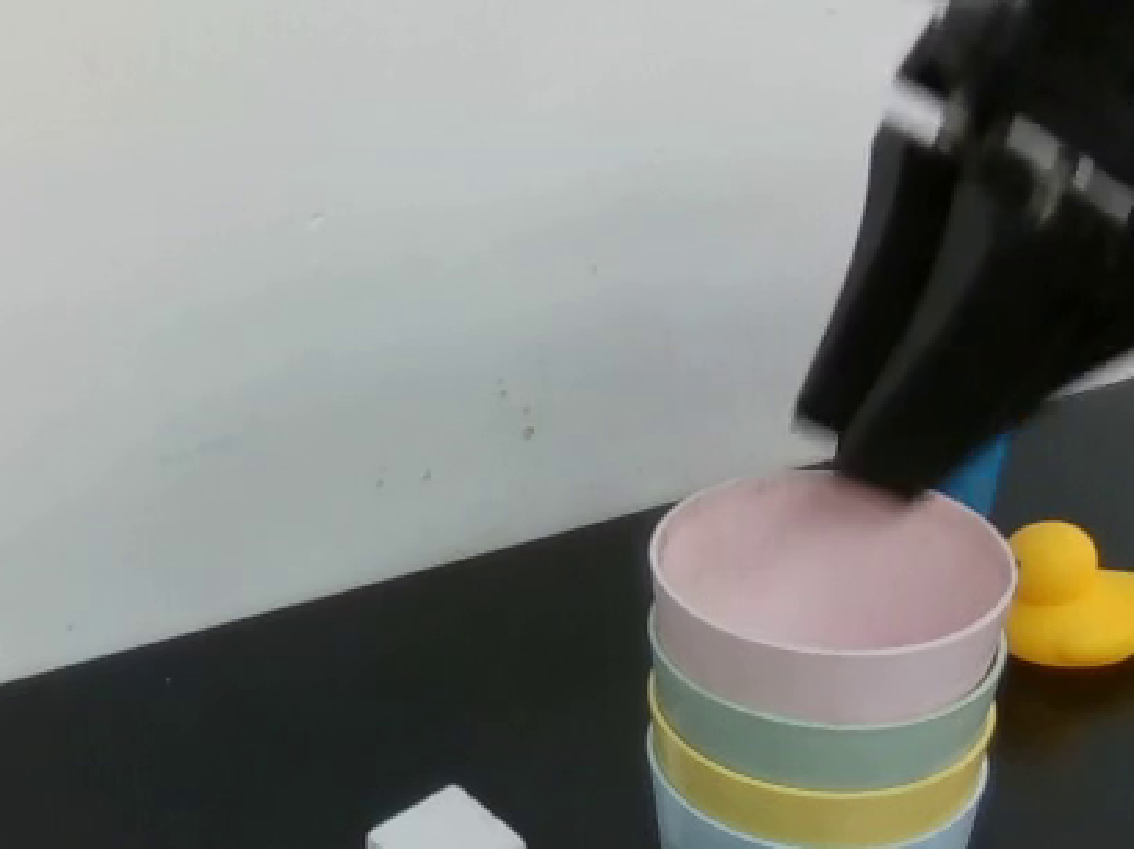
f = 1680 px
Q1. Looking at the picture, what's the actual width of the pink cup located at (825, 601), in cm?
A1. 7.8

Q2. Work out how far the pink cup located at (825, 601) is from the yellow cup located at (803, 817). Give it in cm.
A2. 6.3

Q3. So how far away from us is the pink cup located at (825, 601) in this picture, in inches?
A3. 16.7

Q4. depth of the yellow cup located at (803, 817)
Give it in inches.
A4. 15.2

